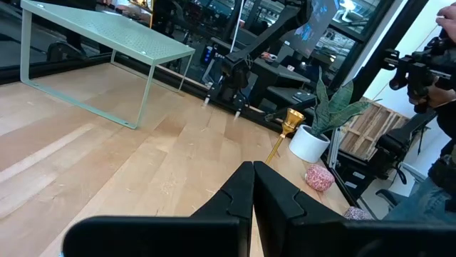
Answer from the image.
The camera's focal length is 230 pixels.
### Which way should the camera pan to push the pink patterned bowl at (318, 178) further from the centre of the view, left or right?
left

### From the viewpoint of someone looking out from the camera, is the pink patterned bowl at (318, 178) on their left or right?
right

